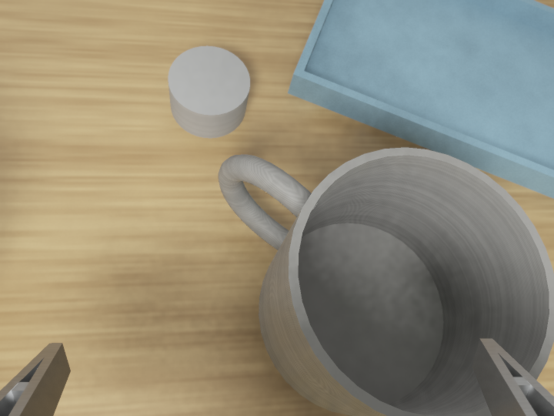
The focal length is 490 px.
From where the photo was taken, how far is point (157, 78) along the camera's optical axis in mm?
254

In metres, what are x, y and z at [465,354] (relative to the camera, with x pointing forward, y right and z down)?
(0.197, 0.076, 0.059)

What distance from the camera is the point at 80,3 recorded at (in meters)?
0.26

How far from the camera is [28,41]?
250mm

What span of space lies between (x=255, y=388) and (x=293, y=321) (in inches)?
2.90

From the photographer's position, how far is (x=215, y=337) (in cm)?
21.3

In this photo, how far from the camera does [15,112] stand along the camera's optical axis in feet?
0.77

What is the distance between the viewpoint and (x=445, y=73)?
11.05 inches

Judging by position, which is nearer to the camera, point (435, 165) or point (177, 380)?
point (435, 165)

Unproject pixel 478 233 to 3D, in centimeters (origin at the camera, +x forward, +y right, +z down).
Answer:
(19.0, 7.9, 1.0)

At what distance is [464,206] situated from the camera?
0.19 m

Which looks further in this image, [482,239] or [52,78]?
[52,78]

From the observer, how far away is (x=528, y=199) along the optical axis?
26.3 centimetres

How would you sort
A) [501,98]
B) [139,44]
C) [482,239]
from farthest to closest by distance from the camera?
[501,98] → [139,44] → [482,239]

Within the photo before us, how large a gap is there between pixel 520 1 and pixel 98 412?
31.4 cm

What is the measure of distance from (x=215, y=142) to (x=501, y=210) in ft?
0.45

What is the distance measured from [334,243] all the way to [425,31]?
5.81 inches
